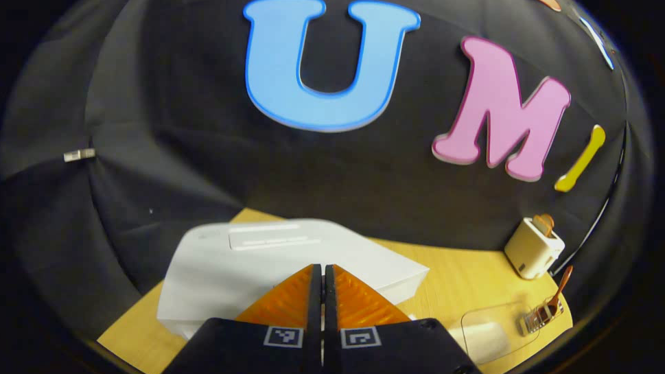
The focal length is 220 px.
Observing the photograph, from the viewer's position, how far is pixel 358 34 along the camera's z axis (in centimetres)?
30.2

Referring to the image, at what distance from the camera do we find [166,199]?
54.9cm

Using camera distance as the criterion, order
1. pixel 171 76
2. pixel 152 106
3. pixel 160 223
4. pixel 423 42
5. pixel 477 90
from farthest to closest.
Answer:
pixel 160 223 > pixel 152 106 > pixel 171 76 > pixel 477 90 > pixel 423 42

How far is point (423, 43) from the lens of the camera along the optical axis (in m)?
0.294

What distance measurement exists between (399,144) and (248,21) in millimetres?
429

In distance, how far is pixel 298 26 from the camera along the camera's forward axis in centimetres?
29.7

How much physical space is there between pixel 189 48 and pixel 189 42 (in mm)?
20

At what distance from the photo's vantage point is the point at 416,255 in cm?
63.0

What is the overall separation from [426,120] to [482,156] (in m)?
0.175

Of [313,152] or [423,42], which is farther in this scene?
[313,152]

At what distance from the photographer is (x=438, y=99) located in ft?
1.174

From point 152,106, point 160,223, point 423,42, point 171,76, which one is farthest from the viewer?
point 160,223

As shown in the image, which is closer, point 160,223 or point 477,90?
point 477,90

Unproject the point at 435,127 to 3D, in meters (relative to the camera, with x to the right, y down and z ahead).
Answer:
(0.210, -0.132, 0.396)

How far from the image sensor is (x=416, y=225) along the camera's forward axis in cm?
58.9

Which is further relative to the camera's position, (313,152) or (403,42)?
(313,152)

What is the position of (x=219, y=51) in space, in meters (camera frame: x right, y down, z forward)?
(-0.236, -0.320, 0.331)

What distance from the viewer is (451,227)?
0.581m

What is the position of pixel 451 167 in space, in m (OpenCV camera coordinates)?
(0.272, -0.047, 0.445)

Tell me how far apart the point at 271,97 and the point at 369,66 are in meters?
0.201

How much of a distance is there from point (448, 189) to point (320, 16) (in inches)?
20.23

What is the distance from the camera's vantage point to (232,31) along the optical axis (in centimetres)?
30.5

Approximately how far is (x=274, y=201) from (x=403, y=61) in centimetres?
50.7
